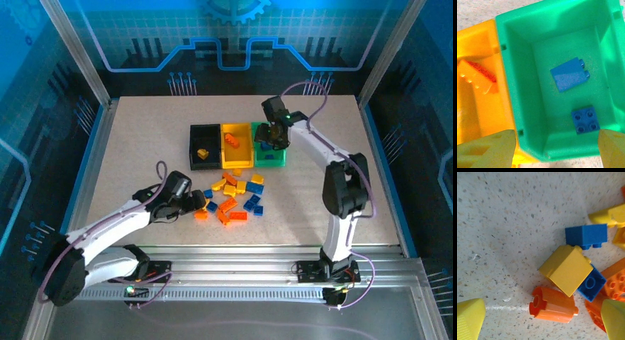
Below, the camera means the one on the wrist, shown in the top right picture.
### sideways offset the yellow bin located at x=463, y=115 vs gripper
14.0cm left

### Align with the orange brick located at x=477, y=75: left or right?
Left

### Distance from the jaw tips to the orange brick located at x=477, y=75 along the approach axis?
About 11.6cm

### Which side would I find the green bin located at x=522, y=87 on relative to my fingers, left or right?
Left

